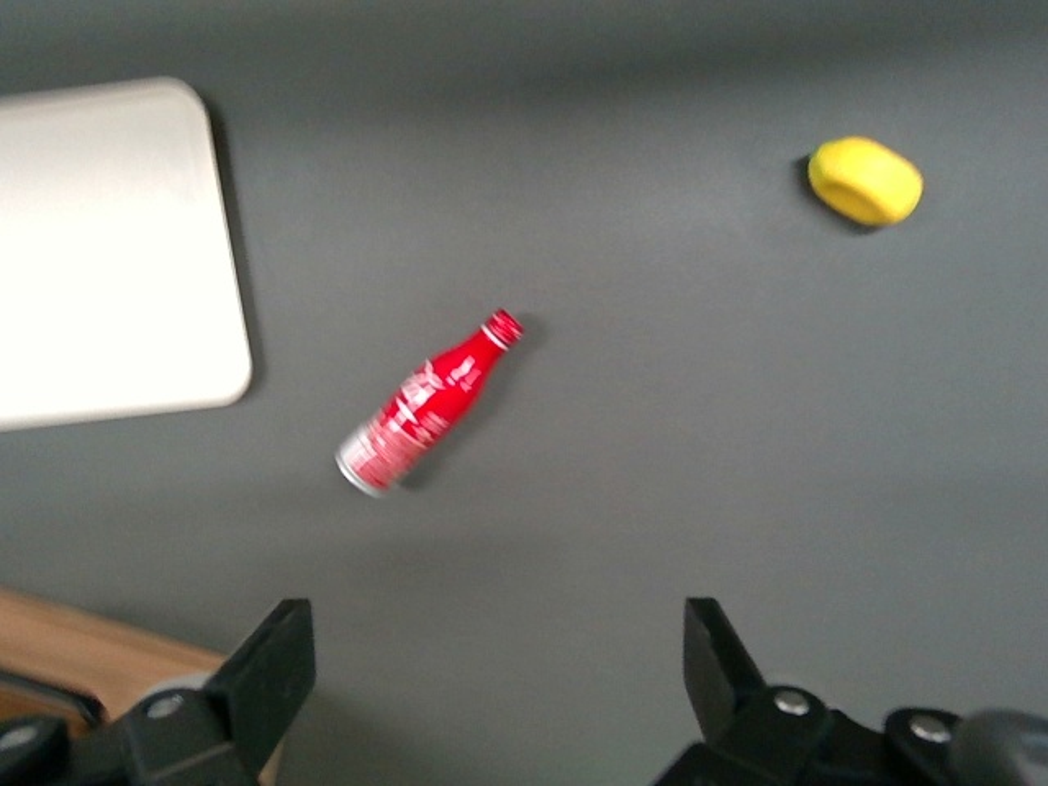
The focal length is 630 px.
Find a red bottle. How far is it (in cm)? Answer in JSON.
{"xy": [438, 393], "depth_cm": 49.6}
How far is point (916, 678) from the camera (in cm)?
56.0
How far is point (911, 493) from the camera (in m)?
0.536
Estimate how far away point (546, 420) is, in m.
0.547
